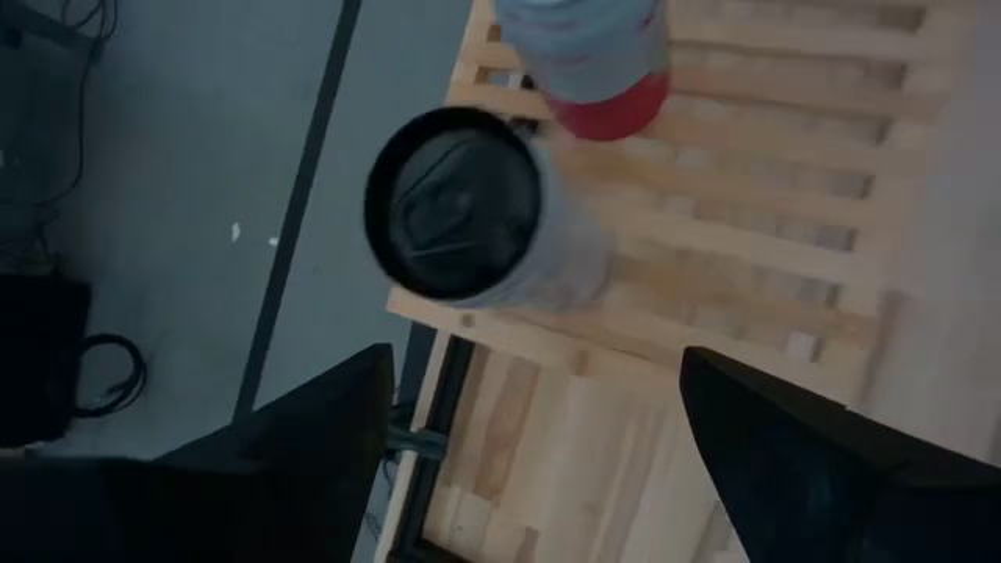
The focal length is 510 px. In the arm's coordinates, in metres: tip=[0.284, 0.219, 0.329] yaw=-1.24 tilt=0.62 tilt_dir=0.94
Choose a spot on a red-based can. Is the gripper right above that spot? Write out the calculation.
Red-based can: pixel (588, 44)
Spot straight below the gripper: (648, 366)
Error right in the picture ≈ -0.002 m
Error up in the picture ≈ 0.116 m
Picture right, in the arm's axes = (cos(yaw), sin(yaw)) = (cos(-1.24), sin(-1.24)) = (0.325, -0.946)
Picture up, in the arm's axes = (-sin(yaw), cos(yaw)) = (0.946, 0.325)
Move = error right * picture right + error up * picture up = -0.002 * (0.325, -0.946) + 0.116 * (0.946, 0.325) = (0.109, 0.040) m
Target = tip + move = (0.284, 0.219) + (0.109, 0.040) = (0.393, 0.259) m
Length of the move = sqrt(0.109^2 + 0.040^2) = 0.116 m
Lined up (within 0.02 m)? 0.116 >= 0.02, so no
